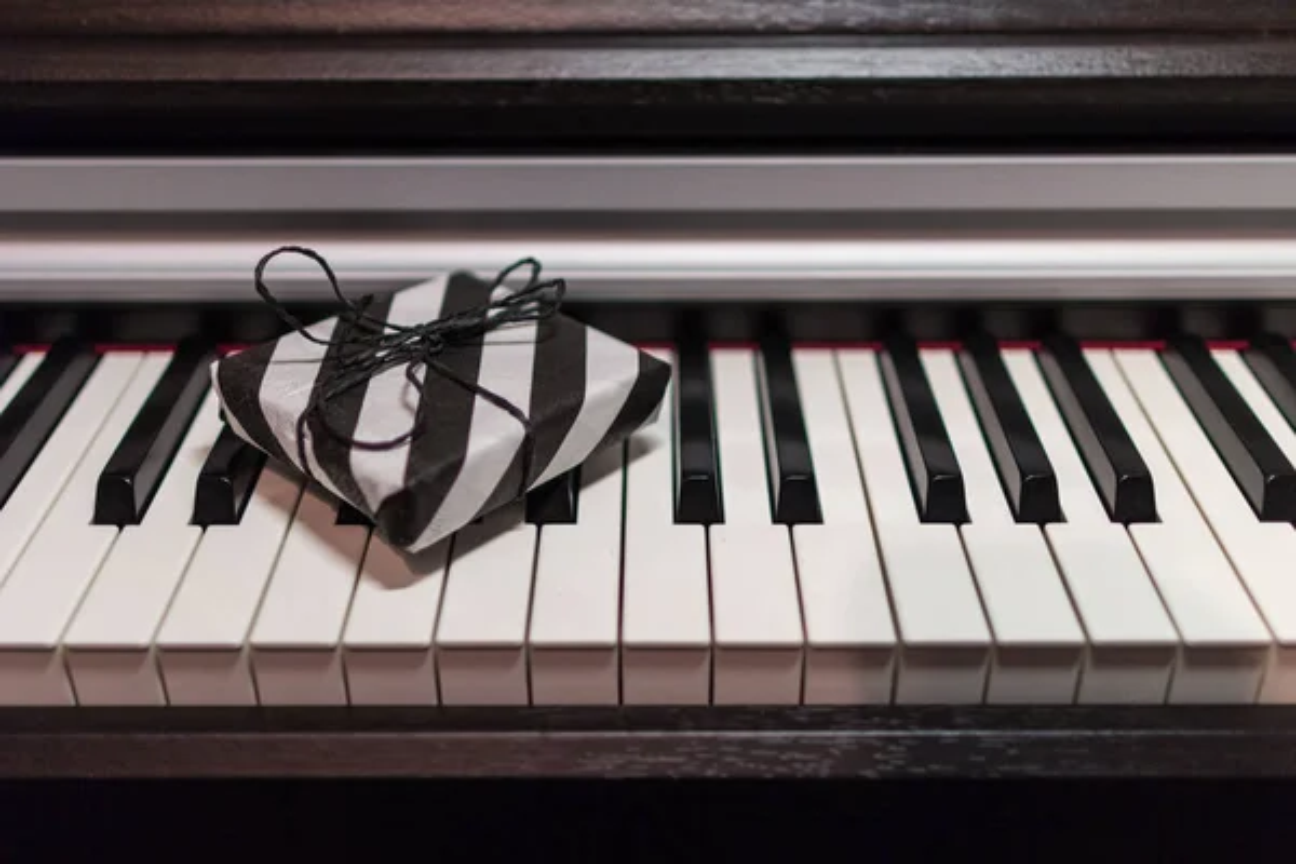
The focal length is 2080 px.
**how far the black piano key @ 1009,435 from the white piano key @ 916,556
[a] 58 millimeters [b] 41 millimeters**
a

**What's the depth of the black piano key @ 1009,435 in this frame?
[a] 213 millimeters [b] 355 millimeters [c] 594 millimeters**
c

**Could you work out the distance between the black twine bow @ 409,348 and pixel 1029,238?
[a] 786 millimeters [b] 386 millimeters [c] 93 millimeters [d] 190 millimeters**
d

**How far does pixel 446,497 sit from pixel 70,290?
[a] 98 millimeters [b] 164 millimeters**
b

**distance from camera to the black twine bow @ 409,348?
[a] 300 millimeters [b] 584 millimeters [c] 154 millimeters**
b

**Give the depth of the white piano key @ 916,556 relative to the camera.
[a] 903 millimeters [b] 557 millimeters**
b

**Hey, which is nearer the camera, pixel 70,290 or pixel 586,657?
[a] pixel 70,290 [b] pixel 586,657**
b

